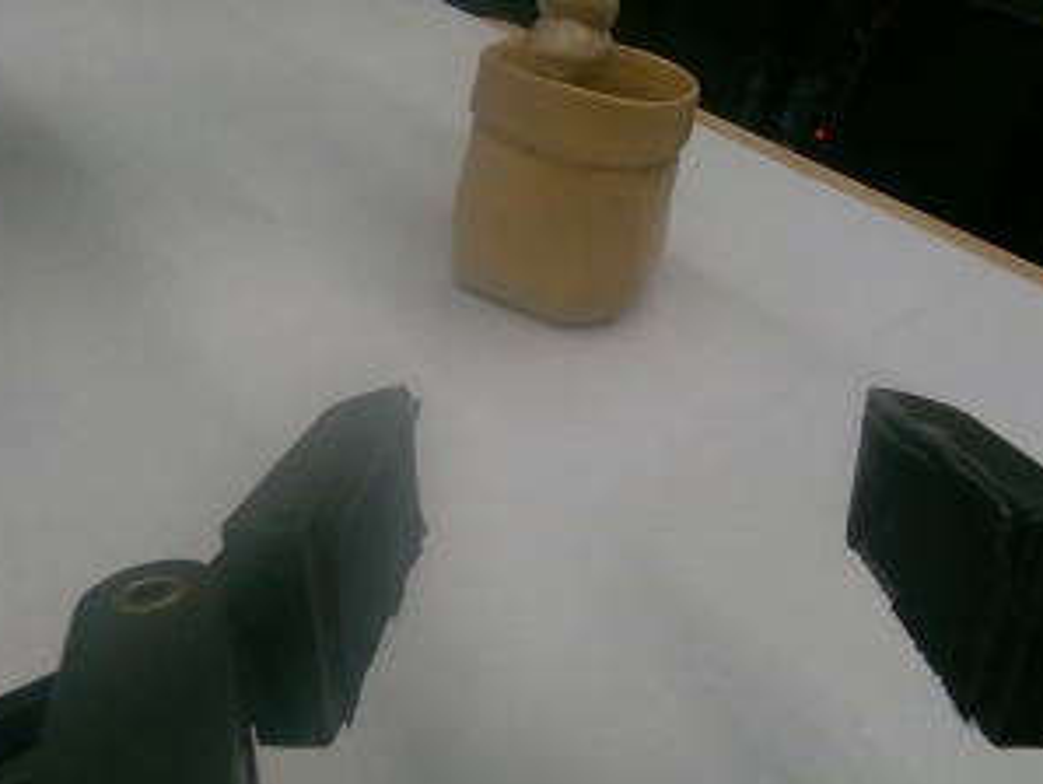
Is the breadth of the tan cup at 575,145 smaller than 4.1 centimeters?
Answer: nope
